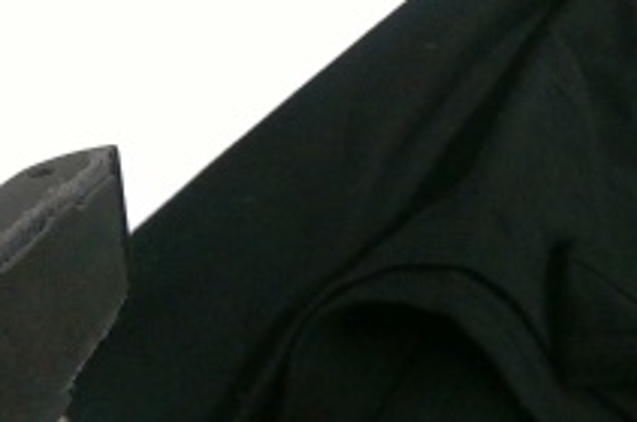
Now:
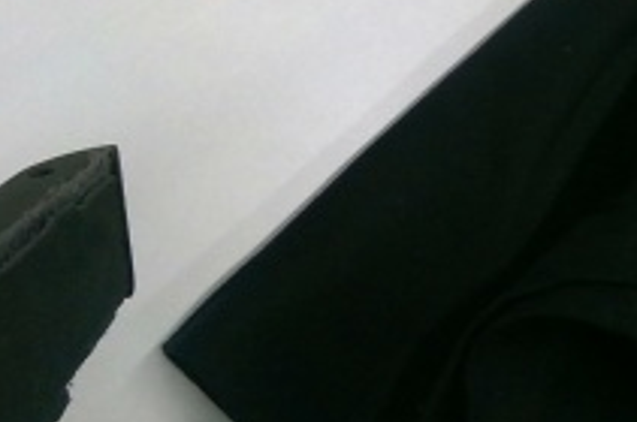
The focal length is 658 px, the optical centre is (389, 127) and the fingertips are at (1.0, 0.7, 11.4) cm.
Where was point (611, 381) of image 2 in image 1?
[449, 361]
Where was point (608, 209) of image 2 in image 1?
[453, 197]
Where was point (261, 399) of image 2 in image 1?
[99, 396]
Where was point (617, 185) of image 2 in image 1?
[468, 173]
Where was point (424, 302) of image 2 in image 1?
[267, 295]
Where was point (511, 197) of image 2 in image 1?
[364, 191]
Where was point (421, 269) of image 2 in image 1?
[266, 264]
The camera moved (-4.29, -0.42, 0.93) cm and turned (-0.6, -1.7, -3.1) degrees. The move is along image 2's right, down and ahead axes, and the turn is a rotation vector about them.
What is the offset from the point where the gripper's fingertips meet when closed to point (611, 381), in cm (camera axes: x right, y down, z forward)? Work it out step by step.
Match in image 1: (449, 361)
Lens distortion: small
Without the rotation = (449, 361) rotated by (0.6, 1.7, 3.1) degrees = (456, 357)
Shift in x = 456 − 611 = -155 px
Pixels from centre = 456 − 389 = 67 px
Depth = (focal length × move right − pixels from centre × move ahead) ÷ shift = (658 × (-4.29) − 67 × 0.93) ÷ (-155) = (-2822.82 − 62.31) ÷ (-155) = -2885.13 ÷ (-155) = 18.6 cm
Right of the camera = (x − centre x) × depth ÷ focal length = (611 − 389) × 18.6 ÷ 658 = 6.3 cm
Down from the camera = (y − centre y) × depth ÷ focal length = (381 − 127) × 18.6 ÷ 658 = 7.2 cm
From the fingertips = (right, down, depth) − fingertips = (6.3, 7.2, 18.6) − (1.0, 0.7, 11.4) = (5.3, 6.5, 7.2) cm
Would the fingertips close on that exact spot? no
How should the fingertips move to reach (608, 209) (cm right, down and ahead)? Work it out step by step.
Match in image 1: (453, 197)
Lens distortion: small
Without the rotation = (453, 197) rotated by (0.6, 1.7, 3.1) degrees = (469, 194)
Shift in x = 469 − 608 = -139 px
Pixels from centre = 469 − 389 = 80 px
Depth = (focal length × move right − pixels from centre × move ahead) ÷ shift = (658 × (-4.29) − 80 × 0.93) ÷ (-139) = (-2822.82 − 74.4) ÷ (-139) = -2897.22 ÷ (-139) = 20.8 cm
Right of the camera = (x − centre x) × depth ÷ focal length = (608 − 389) × 20.8 ÷ 658 = 6.9 cm
Down from the camera = (y − centre y) × depth ÷ focal length = (209 − 127) × 20.8 ÷ 658 = 2.6 cm
From the fingertips = (right, down, depth) − fingertips = (6.9, 2.6, 20.8) − (1.0, 0.7, 11.4) = (5.9, 1.9, 9.4) cm
Would the fingertips close on that exact spot? no
